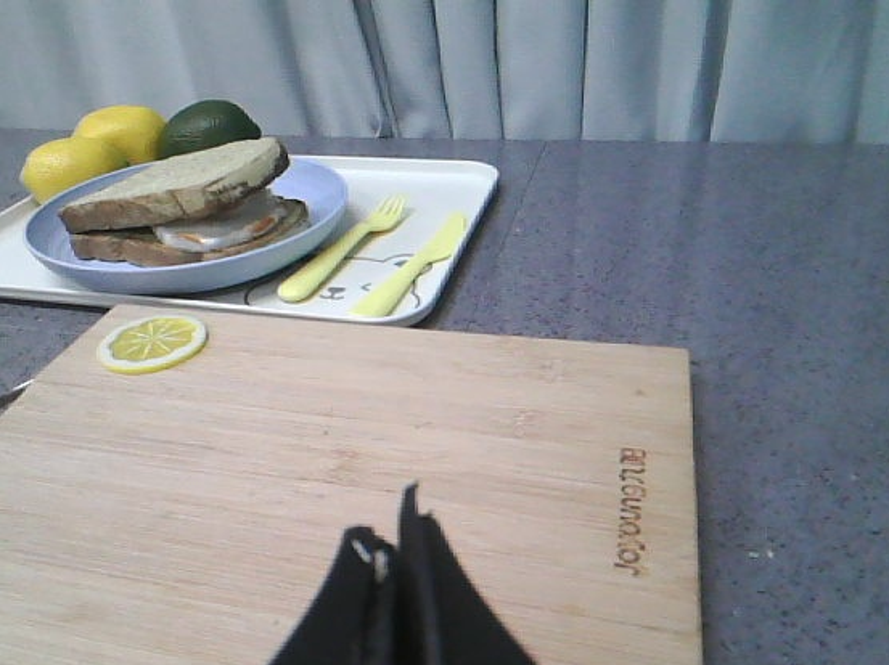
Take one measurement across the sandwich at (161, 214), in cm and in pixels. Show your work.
Real size ≈ 13.8 cm
Edge pixels: (70, 236), (269, 190)
Size in the image = √((269 - 70)² + (236 - 190)²) = 204 px
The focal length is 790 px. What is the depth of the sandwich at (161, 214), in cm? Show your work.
Depth = focal length × real size / size in the image = 790 × 13.8 / 204 = 53.4 cm
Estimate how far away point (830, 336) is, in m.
0.427
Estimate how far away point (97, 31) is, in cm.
81.2
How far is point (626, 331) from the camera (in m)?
0.447
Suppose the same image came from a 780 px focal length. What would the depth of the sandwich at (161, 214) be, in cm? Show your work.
Depth = focal length × real size / size in the image = 780 × 13.8 / 204 = 52.8 cm
